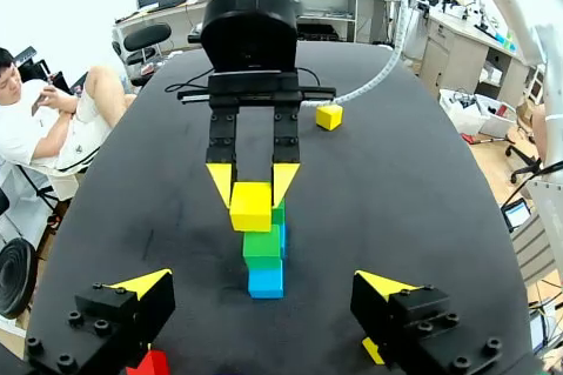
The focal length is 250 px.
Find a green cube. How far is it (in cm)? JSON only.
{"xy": [262, 246], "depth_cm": 19.8}
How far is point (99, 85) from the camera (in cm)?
87.5
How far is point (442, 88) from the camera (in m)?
1.464
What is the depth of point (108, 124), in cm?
99.3
